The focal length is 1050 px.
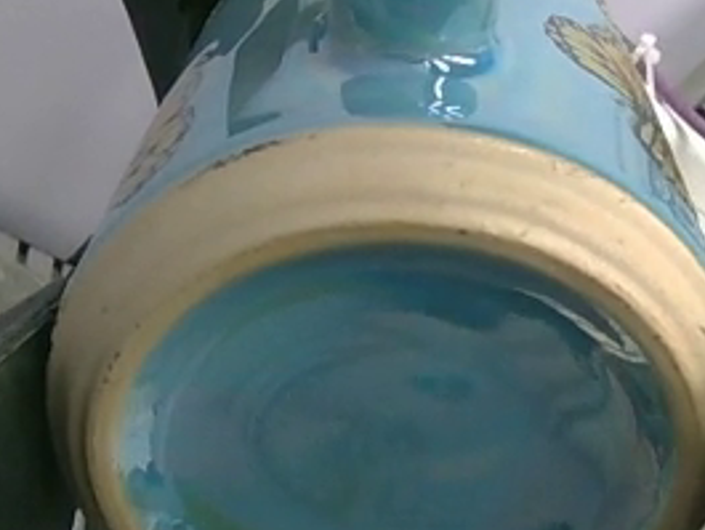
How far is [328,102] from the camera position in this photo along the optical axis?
0.363 ft

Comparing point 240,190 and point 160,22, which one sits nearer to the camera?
point 240,190

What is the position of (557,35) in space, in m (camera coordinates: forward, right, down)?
(0.129, 0.026, -0.029)

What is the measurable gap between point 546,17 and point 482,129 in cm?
3.5

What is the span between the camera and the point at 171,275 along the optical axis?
0.107 m

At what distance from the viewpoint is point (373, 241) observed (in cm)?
10.2

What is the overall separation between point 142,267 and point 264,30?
4.1 cm

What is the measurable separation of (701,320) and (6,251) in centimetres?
74.5

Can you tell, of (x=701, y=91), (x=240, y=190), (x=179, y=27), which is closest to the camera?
(x=240, y=190)

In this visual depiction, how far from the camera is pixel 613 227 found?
0.104 meters

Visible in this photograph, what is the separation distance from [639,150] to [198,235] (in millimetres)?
51

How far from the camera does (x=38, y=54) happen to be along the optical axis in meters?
0.745

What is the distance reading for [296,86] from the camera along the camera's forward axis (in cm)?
11.6

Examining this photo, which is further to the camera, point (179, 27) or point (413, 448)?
point (179, 27)

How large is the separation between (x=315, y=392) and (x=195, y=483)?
0.061 ft

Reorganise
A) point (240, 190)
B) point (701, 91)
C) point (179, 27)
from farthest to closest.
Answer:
1. point (701, 91)
2. point (179, 27)
3. point (240, 190)

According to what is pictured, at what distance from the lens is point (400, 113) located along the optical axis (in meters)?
0.107

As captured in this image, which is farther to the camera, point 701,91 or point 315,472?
point 701,91

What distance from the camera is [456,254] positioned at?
0.337 feet

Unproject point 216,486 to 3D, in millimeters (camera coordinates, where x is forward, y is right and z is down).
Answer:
(125, -15, 25)

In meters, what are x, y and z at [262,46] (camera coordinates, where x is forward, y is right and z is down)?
(0.130, -0.011, -0.027)

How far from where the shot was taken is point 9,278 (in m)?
0.767
